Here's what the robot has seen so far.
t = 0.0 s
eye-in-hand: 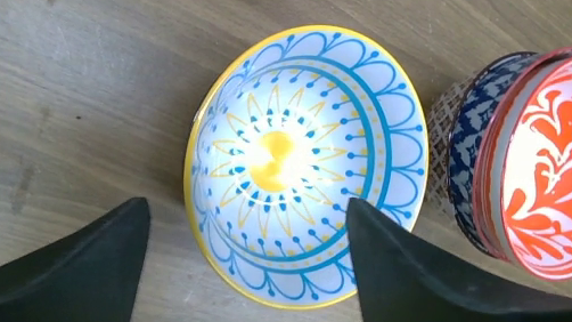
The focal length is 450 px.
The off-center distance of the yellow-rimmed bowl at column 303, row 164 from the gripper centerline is one inch right.
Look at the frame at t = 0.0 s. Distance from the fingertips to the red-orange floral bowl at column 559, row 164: nine inches.
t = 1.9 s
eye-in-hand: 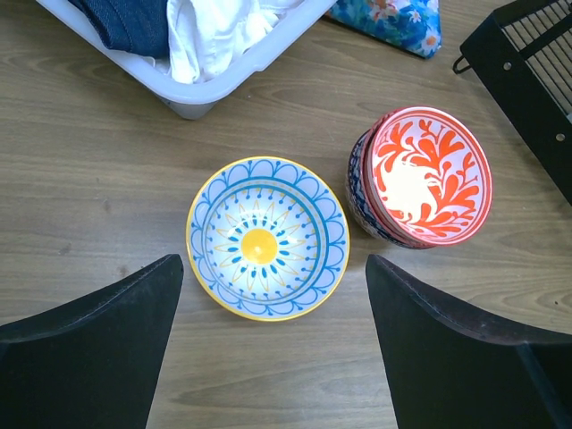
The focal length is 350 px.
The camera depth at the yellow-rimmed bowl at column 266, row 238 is twelve inches.
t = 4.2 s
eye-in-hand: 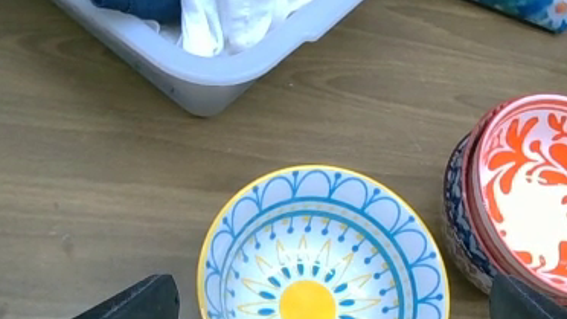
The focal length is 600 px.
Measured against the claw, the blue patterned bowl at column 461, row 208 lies right.
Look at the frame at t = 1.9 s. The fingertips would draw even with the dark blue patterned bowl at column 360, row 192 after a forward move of four inches.
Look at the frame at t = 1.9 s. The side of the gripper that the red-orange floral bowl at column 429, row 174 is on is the right.
